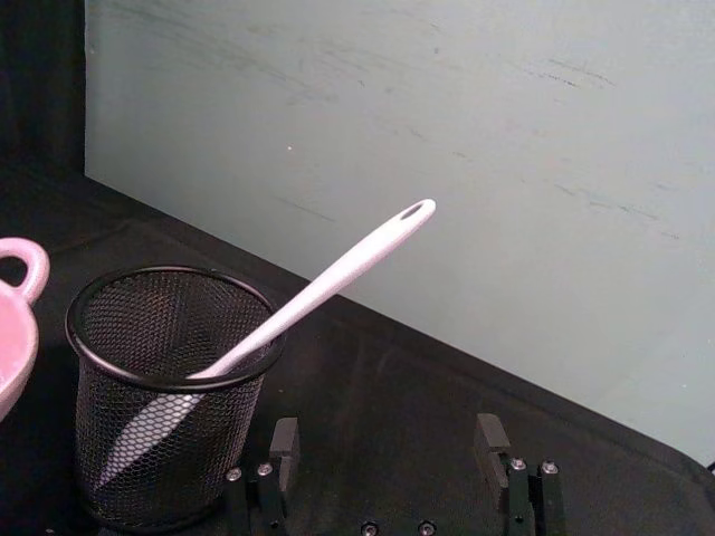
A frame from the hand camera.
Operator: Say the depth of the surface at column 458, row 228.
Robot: 27.0 inches
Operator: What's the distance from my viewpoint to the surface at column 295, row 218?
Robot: 30.1 inches
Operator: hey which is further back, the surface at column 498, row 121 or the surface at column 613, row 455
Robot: the surface at column 498, row 121
